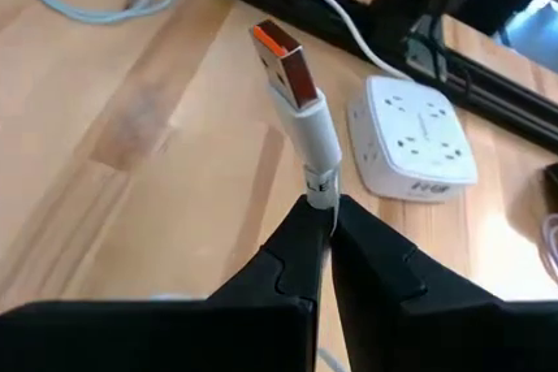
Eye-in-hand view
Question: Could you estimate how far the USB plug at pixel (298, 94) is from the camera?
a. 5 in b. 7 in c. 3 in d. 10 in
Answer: c

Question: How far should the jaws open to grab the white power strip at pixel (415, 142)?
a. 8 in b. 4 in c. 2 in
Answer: b

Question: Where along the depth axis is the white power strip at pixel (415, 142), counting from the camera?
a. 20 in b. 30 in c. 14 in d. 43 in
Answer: c

